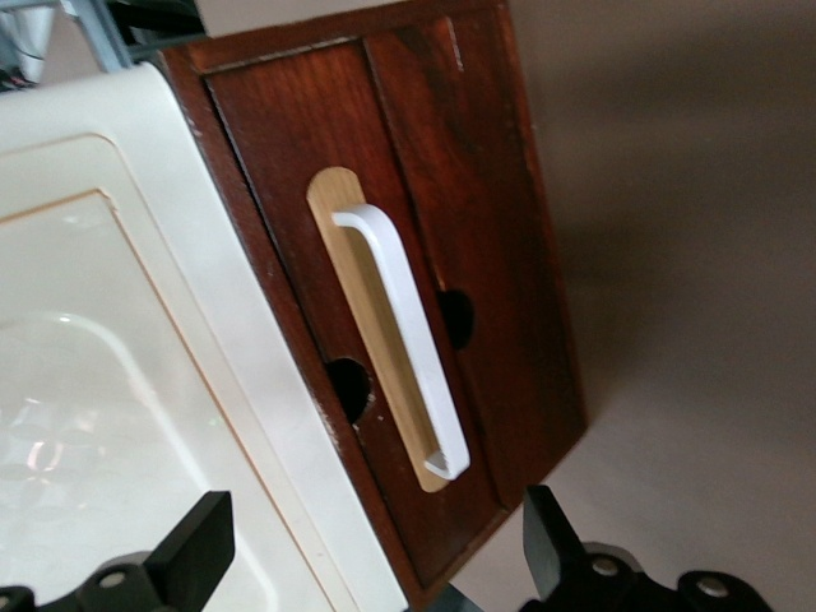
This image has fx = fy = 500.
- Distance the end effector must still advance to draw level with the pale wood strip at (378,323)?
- 10.8 cm.
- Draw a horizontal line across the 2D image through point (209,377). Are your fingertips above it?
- No.
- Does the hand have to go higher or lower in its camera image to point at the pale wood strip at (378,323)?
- Up.
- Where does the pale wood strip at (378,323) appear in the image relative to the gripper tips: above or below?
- Above.
